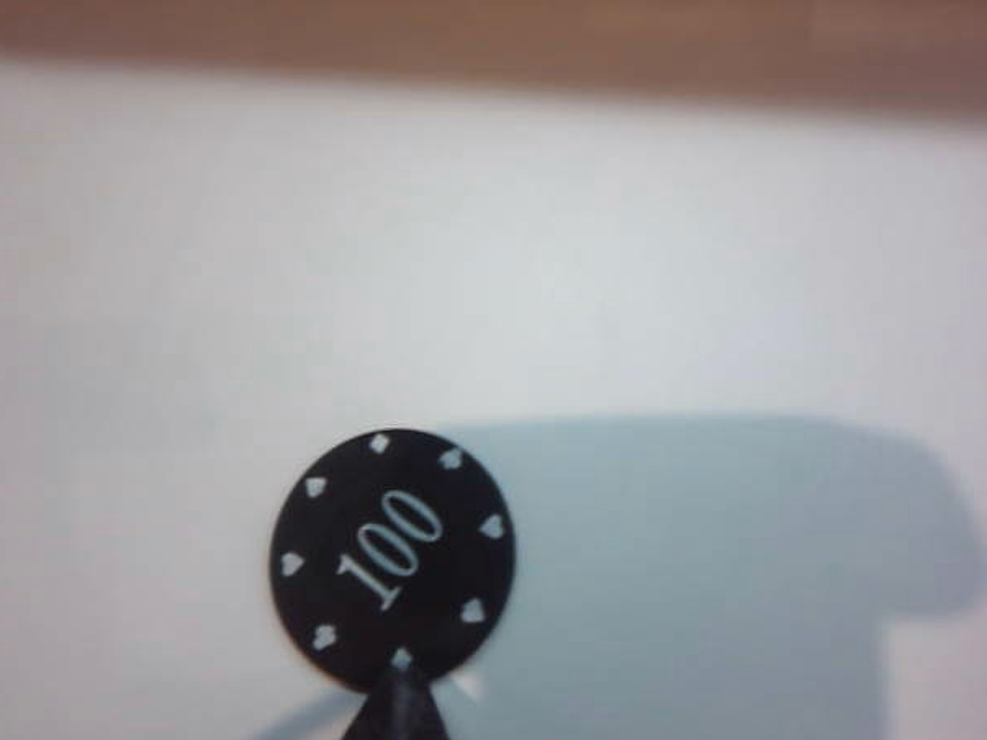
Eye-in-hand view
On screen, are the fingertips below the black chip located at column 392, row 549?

yes

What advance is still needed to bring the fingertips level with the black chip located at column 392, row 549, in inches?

0.8 in

